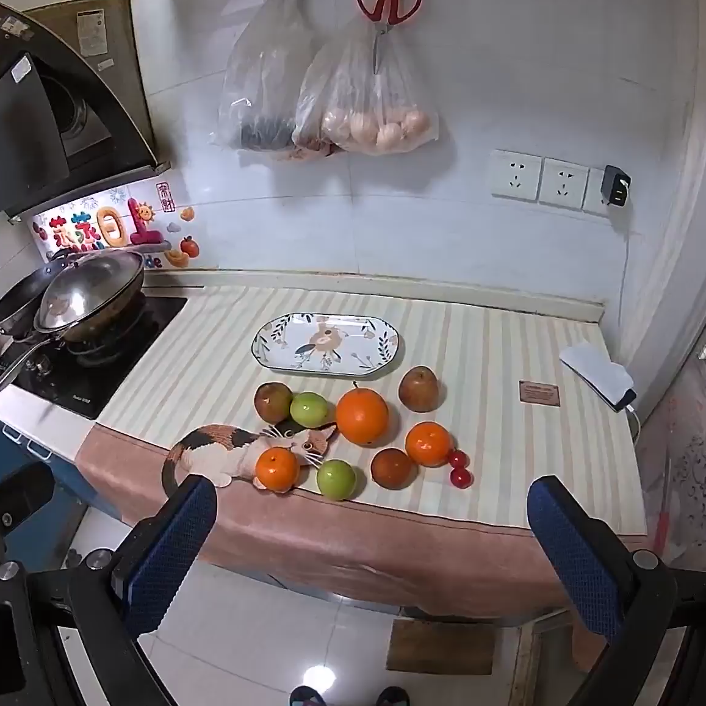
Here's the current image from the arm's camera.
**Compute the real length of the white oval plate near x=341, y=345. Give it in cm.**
28.0

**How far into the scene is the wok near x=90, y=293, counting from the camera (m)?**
0.636

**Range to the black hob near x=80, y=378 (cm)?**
69.5

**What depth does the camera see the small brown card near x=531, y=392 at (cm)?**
61.2

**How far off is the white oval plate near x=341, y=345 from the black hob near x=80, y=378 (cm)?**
63.1

